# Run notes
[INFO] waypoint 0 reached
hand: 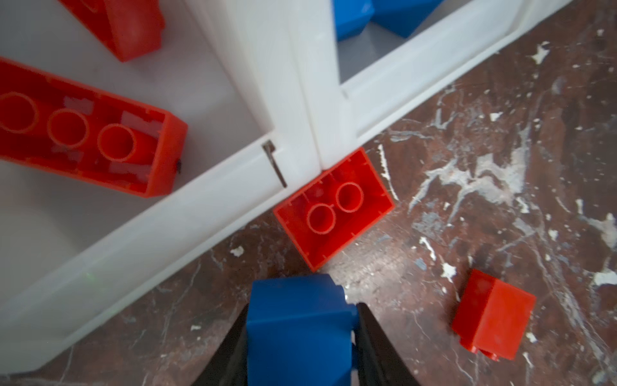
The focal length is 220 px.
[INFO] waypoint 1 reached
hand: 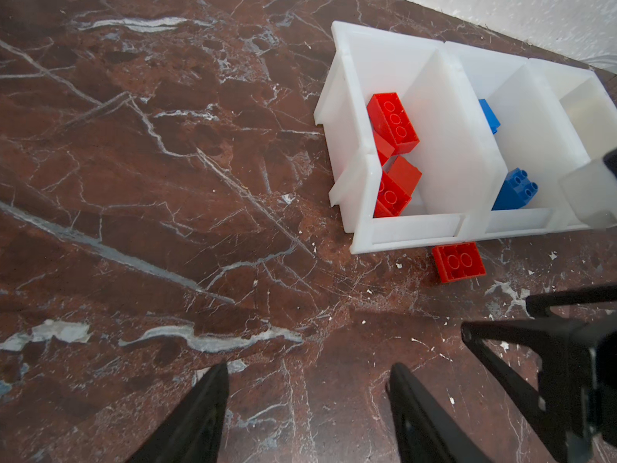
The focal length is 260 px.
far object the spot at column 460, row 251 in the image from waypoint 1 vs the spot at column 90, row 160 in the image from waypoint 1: The spot at column 460, row 251 in the image from waypoint 1.
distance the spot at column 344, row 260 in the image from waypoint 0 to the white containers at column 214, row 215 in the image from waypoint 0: 8 cm.
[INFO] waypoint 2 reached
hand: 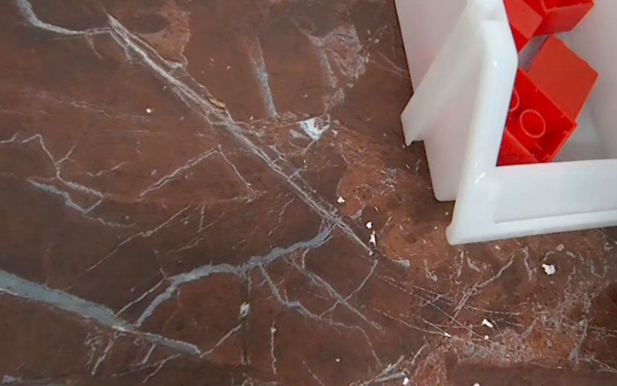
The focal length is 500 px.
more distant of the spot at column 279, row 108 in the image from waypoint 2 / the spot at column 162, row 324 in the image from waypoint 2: The spot at column 279, row 108 in the image from waypoint 2.
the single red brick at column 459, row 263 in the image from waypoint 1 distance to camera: 25 cm.
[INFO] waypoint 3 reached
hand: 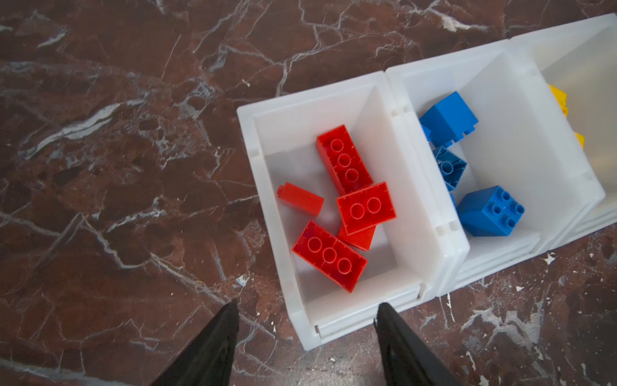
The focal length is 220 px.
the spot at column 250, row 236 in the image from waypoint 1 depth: 22 cm.
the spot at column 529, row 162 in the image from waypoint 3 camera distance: 19 cm.
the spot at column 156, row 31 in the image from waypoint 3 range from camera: 26 cm.
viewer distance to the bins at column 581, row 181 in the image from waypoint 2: 19 cm.
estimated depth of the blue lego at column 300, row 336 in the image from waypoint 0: 8 cm.
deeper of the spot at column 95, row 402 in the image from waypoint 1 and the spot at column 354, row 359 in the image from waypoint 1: The spot at column 354, row 359 in the image from waypoint 1.
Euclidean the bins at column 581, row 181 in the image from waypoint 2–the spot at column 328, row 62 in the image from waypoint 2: 12 cm.
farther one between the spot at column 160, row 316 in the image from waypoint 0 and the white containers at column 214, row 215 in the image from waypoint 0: The spot at column 160, row 316 in the image from waypoint 0.
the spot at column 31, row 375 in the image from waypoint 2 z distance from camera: 18 cm.
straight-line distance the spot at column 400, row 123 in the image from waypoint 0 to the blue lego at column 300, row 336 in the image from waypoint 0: 11 cm.
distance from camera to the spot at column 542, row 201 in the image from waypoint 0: 14 cm.
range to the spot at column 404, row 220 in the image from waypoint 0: 13 cm.
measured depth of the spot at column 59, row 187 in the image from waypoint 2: 20 cm.
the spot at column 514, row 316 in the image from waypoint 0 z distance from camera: 13 cm.
